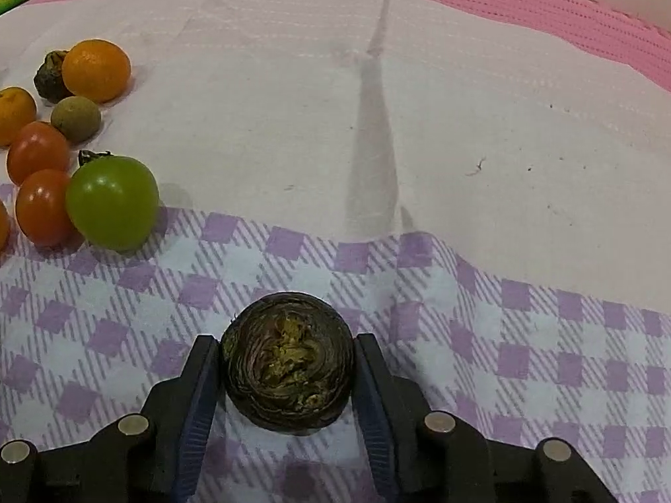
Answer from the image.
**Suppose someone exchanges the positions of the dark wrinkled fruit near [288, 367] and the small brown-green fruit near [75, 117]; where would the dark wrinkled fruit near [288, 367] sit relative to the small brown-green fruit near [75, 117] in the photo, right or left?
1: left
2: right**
1

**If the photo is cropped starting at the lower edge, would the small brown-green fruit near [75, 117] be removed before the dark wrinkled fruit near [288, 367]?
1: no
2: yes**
1

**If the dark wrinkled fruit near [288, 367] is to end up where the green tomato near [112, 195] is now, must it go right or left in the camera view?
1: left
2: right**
1

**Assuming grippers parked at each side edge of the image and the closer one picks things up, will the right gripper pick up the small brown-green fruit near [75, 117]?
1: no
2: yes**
1

